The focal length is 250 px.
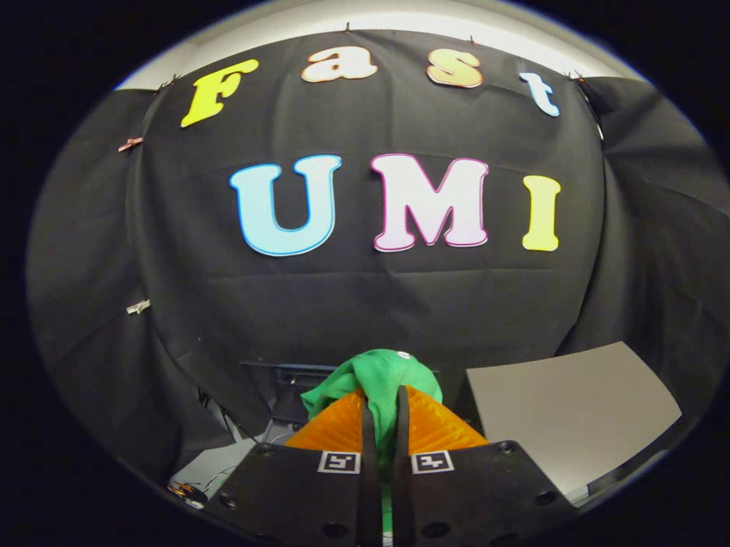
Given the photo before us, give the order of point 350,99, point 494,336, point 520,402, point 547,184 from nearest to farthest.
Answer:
point 520,402 → point 350,99 → point 547,184 → point 494,336

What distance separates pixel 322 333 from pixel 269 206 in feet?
1.578

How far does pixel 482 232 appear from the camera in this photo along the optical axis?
69.5 cm

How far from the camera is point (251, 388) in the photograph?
85.9cm

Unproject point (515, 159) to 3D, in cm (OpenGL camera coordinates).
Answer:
(47.0, 43.5, -61.4)

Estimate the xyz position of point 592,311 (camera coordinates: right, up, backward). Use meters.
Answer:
(0.900, -0.162, -0.671)

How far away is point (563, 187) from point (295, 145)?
89.3 cm

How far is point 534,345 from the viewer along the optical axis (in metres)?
0.808

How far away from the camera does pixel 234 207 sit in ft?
2.165

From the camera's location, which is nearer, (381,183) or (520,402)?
(520,402)

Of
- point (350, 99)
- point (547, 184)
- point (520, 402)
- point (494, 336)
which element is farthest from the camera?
point (494, 336)

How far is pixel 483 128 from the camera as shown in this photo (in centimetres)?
58.7

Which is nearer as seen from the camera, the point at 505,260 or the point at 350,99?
the point at 350,99

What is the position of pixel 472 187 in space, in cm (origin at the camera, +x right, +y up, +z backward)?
(31.3, 30.1, -65.3)

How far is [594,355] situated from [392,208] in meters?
0.641

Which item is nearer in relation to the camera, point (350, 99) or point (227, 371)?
point (350, 99)

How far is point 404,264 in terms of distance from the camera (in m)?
0.718

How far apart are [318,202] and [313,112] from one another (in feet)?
1.098

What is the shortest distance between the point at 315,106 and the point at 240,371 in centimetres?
109.4

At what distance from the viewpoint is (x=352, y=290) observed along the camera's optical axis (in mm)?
737

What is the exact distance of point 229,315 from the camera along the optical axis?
2.472ft

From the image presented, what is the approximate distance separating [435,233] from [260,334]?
678 mm

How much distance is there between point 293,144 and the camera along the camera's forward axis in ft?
2.007
